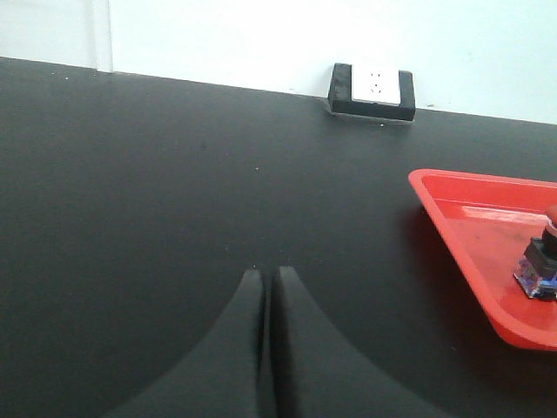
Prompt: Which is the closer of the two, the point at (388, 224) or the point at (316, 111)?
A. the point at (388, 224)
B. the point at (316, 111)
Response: A. the point at (388, 224)

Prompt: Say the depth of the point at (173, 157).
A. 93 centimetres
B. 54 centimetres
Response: B. 54 centimetres

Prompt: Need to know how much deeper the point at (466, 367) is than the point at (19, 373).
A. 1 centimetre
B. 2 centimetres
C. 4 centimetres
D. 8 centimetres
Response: C. 4 centimetres

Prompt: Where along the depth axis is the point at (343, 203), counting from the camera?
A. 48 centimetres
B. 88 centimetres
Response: A. 48 centimetres

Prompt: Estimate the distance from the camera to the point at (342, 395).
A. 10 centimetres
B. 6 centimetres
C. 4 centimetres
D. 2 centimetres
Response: B. 6 centimetres

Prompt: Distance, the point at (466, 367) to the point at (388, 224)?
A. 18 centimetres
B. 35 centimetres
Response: A. 18 centimetres

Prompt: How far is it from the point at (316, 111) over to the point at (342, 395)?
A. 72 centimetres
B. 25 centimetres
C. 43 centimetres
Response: A. 72 centimetres

